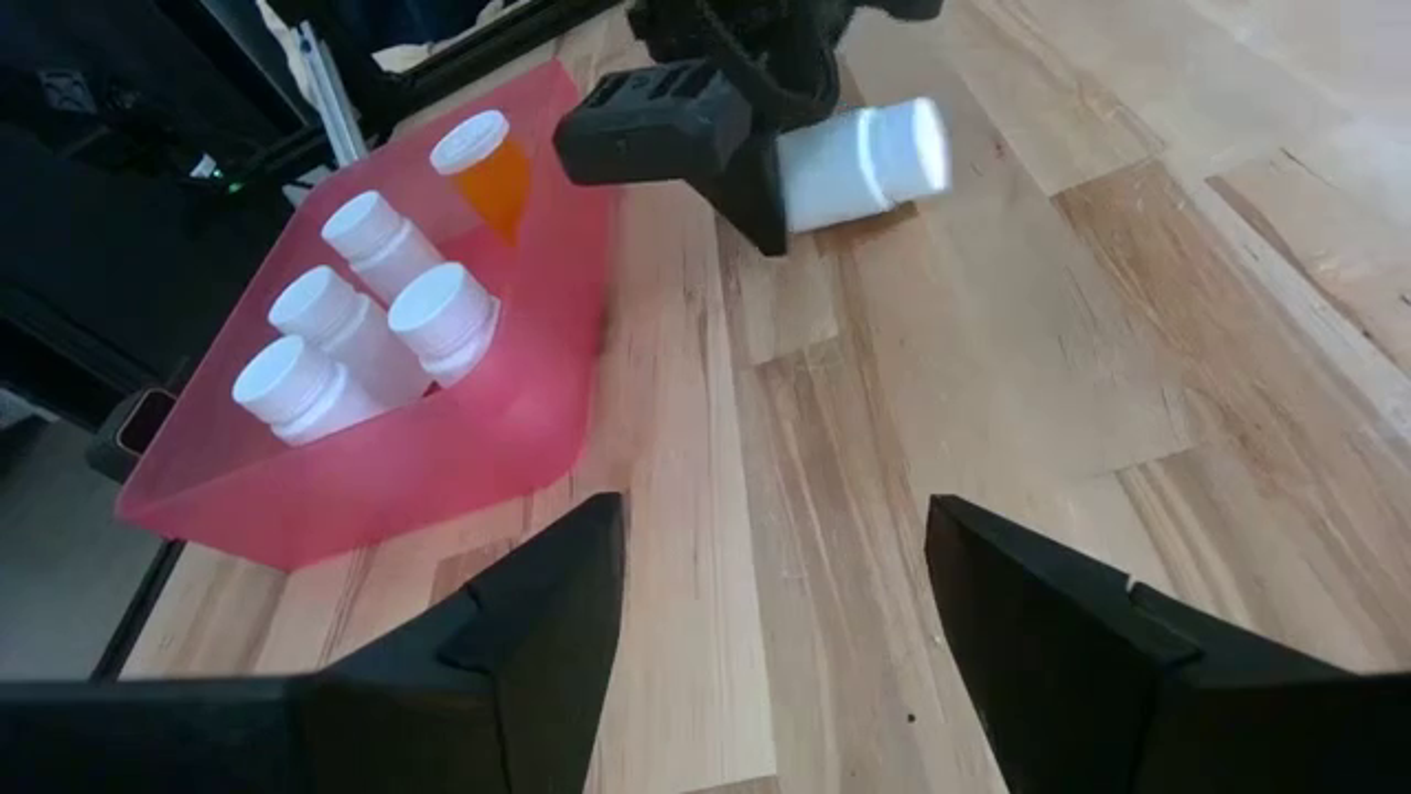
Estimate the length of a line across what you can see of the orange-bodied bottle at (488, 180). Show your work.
Actual size: about 3.9 cm
Endpoints: (467, 200), (521, 151)
Size in the image = sqrt((521 - 467)^2 + (200 - 151)^2) = 73 px
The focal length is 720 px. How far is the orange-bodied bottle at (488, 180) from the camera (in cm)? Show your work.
Distance = focal length * actual size / size in the image = 720 * 3.9 / 73 = 38.5 cm
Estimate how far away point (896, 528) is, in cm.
20.9
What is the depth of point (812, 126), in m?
0.28
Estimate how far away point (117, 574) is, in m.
2.04
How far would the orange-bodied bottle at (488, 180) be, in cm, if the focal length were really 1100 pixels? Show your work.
Distance = focal length * actual size / size in the image = 1100 * 3.9 / 73 = 58.8 cm
